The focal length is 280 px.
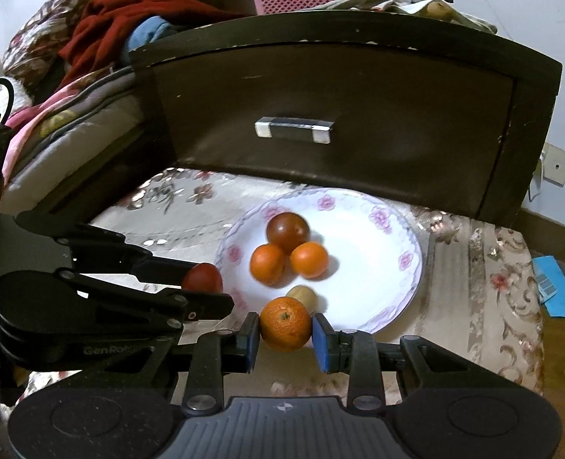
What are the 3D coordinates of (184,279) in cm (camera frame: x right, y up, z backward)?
(-6.8, -3.4, -18.6)

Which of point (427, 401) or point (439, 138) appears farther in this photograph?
point (439, 138)

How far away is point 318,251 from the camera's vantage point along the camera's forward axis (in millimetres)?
239

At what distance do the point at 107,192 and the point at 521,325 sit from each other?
56.2 cm

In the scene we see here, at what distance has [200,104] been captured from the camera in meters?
0.350

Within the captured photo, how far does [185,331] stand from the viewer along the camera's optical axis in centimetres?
23.3

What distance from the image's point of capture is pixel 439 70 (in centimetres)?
20.1

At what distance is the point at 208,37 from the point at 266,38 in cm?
7.9

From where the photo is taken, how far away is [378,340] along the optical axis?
20.2 cm

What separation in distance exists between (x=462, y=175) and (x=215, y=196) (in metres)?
0.305

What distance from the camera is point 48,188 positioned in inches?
11.72

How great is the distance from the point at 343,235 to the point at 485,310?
0.521 ft

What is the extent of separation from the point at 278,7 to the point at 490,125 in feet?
1.349

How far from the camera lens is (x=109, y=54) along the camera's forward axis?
0.348m

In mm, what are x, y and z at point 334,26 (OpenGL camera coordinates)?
(48, 195, -216)

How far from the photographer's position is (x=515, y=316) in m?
0.183

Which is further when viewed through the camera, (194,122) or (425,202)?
(194,122)

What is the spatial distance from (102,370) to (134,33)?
51.7 cm

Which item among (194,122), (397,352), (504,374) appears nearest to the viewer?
(397,352)

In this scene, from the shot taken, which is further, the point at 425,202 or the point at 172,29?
the point at 172,29

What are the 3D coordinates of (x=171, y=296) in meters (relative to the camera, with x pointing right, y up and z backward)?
(-0.058, -0.034, -0.137)

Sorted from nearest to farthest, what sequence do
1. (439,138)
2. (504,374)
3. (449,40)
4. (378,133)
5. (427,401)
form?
(427,401) → (504,374) → (449,40) → (439,138) → (378,133)

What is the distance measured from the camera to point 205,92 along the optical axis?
0.334m
